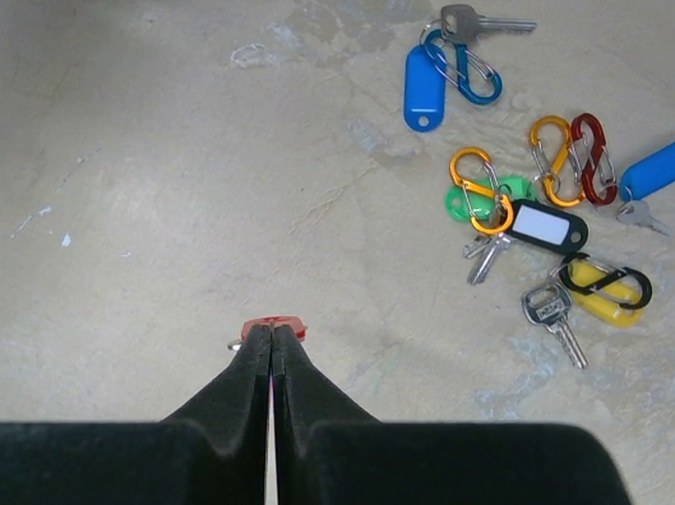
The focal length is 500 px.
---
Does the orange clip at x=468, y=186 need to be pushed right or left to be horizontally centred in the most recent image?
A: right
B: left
B: left
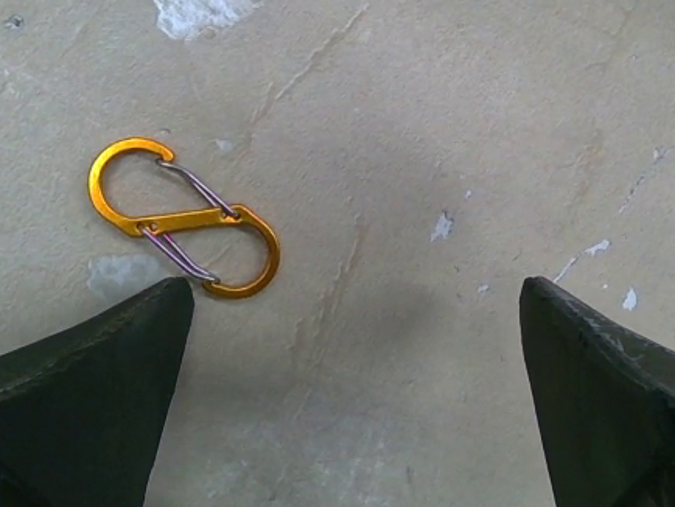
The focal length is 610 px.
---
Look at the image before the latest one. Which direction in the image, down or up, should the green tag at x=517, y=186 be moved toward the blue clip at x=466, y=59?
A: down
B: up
B: up
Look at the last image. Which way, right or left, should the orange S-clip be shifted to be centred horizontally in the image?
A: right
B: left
A: right
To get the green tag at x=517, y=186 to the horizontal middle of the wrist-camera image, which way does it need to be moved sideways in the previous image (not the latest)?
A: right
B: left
B: left
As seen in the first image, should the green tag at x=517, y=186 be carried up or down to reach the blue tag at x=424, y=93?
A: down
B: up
B: up
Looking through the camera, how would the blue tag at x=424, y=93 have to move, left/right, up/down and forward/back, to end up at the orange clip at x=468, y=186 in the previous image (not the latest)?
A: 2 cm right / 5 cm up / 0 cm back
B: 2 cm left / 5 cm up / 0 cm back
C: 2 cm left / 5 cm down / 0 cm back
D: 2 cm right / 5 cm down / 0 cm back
D: 2 cm right / 5 cm down / 0 cm back
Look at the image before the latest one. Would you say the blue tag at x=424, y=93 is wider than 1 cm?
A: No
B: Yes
B: Yes
